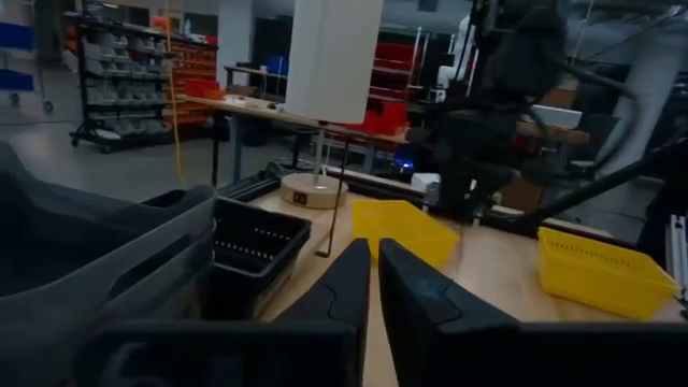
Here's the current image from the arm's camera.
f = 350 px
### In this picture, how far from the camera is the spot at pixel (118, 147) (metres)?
Its depth is about 3.697 m.

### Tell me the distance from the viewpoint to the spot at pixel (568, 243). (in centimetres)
The spot at pixel (568, 243) sits about 57.0 cm away.

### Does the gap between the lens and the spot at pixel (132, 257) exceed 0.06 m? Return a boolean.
True

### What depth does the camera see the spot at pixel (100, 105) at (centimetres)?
Depth: 362.4 cm.

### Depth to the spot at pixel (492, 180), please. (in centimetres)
40.0 cm or so.

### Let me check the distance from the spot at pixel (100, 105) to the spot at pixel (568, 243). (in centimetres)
Somewhere around 437.1 cm.

